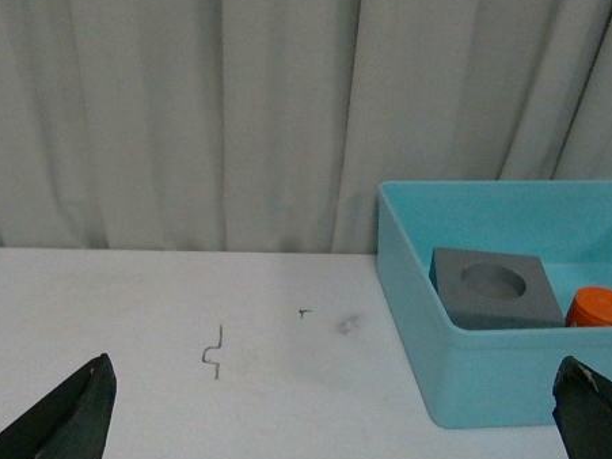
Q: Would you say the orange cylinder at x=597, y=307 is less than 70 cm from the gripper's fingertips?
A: yes
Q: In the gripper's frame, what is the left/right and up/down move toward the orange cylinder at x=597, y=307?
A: right 23.4 cm, down 17.0 cm
